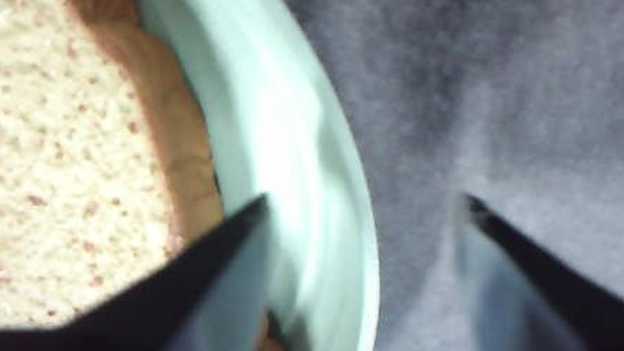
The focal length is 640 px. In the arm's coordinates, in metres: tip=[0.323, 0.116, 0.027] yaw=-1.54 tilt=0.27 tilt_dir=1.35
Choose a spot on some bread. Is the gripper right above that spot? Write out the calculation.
Bread: pixel (14, 130)
Going straight down, the gripper lands at: (365, 209)
Gap right in the image ≈ -0.083 m
Gap up in the image ≈ 0.010 m
Image right, in the arm's axes = (cos(yaw), sin(yaw)) = (cos(-1.54), sin(-1.54)) = (0.031, -1.000)
Image up, in the arm's axes = (-sin(yaw), cos(yaw)) = (1.000, 0.031)
Move = gap right * image right + gap up * image up = -0.083 * (0.031, -1.000) + 0.010 * (1.000, 0.031) = (0.007, 0.083) m
Goal = tip + move = (0.323, 0.116) + (0.007, 0.083) = (0.330, 0.199) m
Length of the move = sqrt(0.007^2 + 0.083^2) = 0.083 m
Lined up (within 0.02 m)? 0.083 >= 0.02, so no
